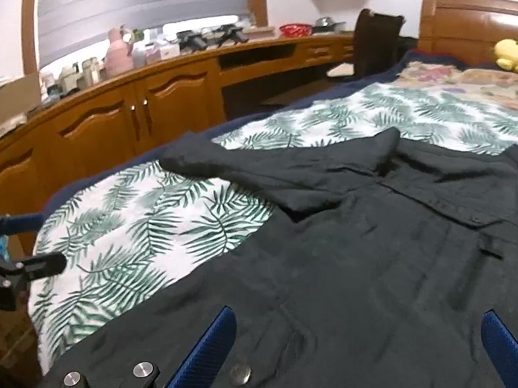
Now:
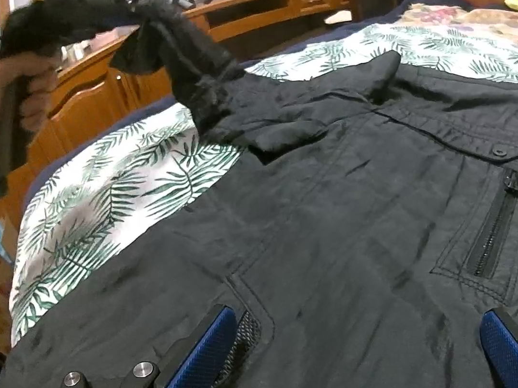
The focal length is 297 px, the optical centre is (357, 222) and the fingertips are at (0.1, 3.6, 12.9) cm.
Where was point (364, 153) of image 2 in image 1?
[373, 218]
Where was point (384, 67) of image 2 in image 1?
[386, 145]
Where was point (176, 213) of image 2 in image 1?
[222, 255]
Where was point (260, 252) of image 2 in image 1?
[300, 290]
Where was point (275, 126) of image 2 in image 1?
[300, 191]
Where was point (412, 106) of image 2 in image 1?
[409, 177]
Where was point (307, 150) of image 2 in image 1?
[328, 214]
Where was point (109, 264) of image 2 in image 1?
[170, 289]
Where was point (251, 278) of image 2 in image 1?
[295, 309]
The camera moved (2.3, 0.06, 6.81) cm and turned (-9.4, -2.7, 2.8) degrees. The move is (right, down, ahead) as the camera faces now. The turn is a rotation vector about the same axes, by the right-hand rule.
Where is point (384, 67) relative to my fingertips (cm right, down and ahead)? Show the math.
Same point in image 1: (386, 145)
Lens distortion: too large to triangulate
Depth by eye ≈ 28.8 cm
Right of the camera ≈ 3.0 cm
Down from the camera ≈ -16.8 cm
Offset = (right, down, depth) - fingertips = (3.0, -16.8, 28.8) - (0.1, 3.6, 12.9) = (2.9, -20.4, 15.9) cm
Between the fingers? no
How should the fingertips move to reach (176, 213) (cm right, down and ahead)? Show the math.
Same point in image 1: (222, 255)
Lens distortion: too large to triangulate
Depth by eye ≈ 18.7 cm
Right of the camera ≈ -13.2 cm
Down from the camera ≈ -0.7 cm
Offset = (right, down, depth) - fingertips = (-13.2, -0.7, 18.7) - (0.1, 3.6, 12.9) = (-13.3, -4.3, 5.8) cm
Between the fingers? no
